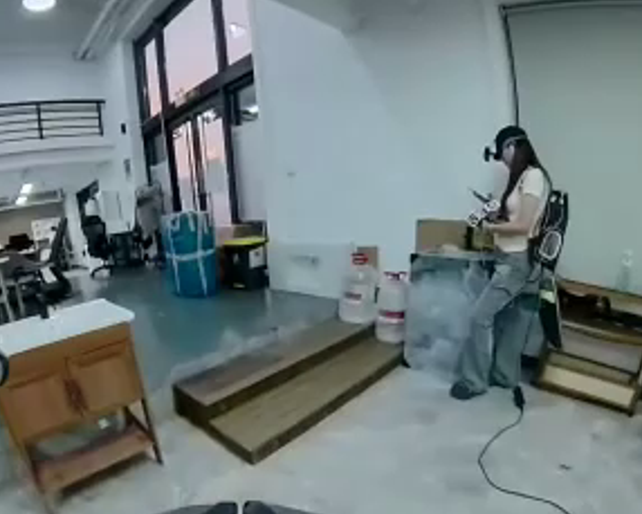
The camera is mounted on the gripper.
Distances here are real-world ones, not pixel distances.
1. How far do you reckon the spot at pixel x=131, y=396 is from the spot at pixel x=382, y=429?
1.25 m
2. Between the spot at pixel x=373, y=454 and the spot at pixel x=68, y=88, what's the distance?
8.46 m
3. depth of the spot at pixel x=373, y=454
1.43 m
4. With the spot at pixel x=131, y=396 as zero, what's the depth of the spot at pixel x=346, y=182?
2.00 m
